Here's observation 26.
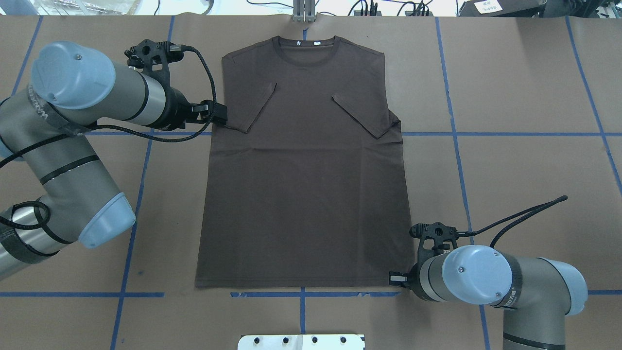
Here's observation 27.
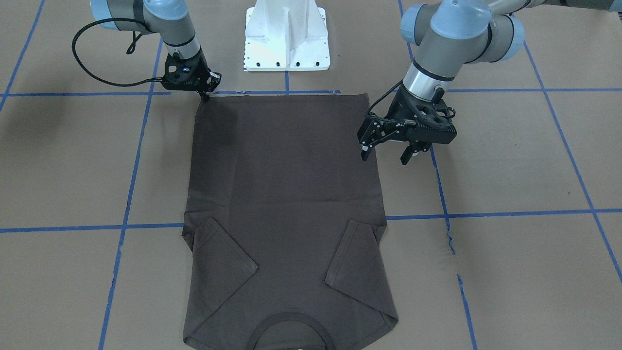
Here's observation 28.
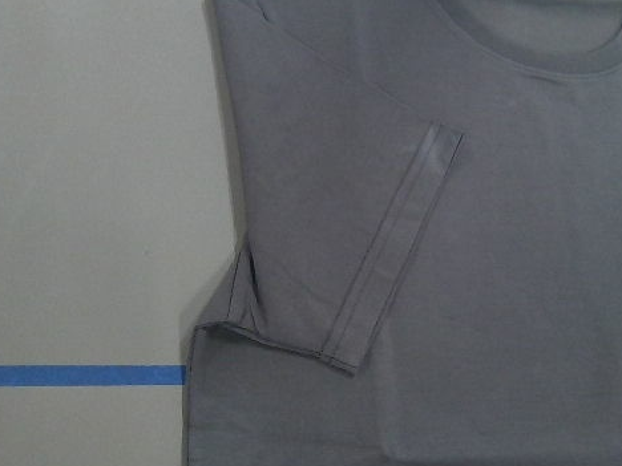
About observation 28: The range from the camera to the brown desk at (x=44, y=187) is 337 millimetres.
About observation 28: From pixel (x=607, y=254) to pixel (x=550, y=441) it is 129 millimetres.
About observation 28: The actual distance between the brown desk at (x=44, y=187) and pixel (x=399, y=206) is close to 202 millimetres.
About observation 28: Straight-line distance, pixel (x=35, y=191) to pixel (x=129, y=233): 54 millimetres.
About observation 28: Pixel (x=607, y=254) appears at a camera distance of 397 millimetres.
